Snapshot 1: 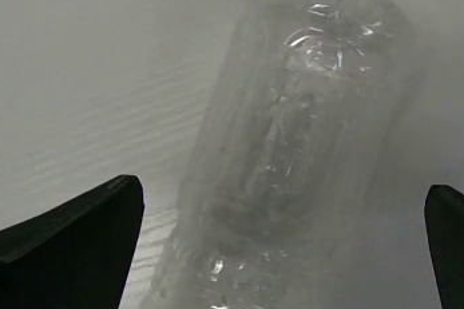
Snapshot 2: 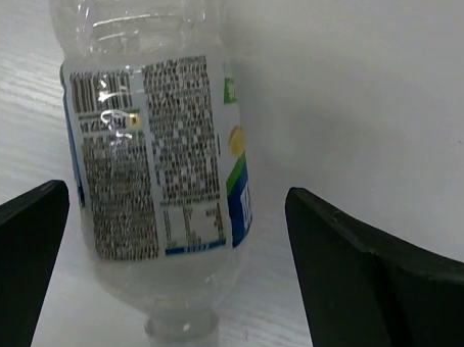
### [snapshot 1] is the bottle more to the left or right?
Right

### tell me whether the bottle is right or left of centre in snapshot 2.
Left

